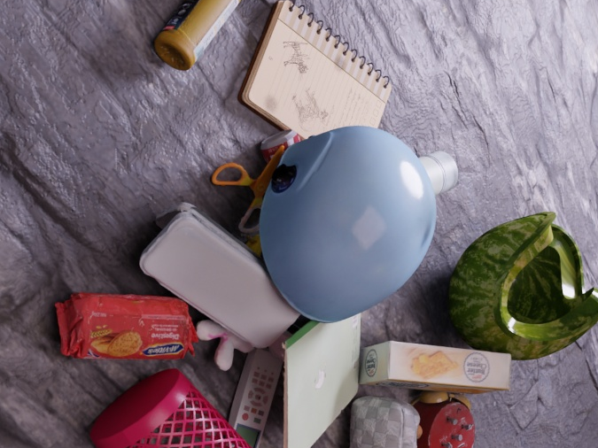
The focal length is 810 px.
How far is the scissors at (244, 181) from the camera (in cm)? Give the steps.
Opposite edges: (280, 145), (248, 234)
Actual size across the view ≈ 12.4 cm
Size in pixels = √((280 − 248)² + (234 − 145)²) = 95 px
Distance = focal length × actual size ÷ size in pixels = 810 × 12.4 ÷ 95 = 105.7 cm
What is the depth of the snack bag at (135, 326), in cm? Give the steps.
Opposite edges: (58, 326), (195, 329)
Actual size across the view ≈ 16.1 cm
Size in pixels = √((195 − 58)² + (329 − 326)²) = 137 px
Distance = focal length × actual size ÷ size in pixels = 810 × 16.1 ÷ 137 = 95.2 cm
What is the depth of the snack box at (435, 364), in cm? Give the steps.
Opposite edges: (360, 361), (510, 375)
Actual size across the view ≈ 22.6 cm
Size in pixels = √((510 − 360)² + (375 − 361)²) = 151 px
Distance = focal length × actual size ÷ size in pixels = 810 × 22.6 ÷ 151 = 121.2 cm
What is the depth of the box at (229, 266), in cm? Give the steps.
Opposite edges: (160, 217), (295, 320)
Actual size across the view ≈ 21.2 cm
Size in pixels = √((295 − 160)² + (320 − 217)²) = 170 px
Distance = focal length × actual size ÷ size in pixels = 810 × 21.2 ÷ 170 = 101.0 cm
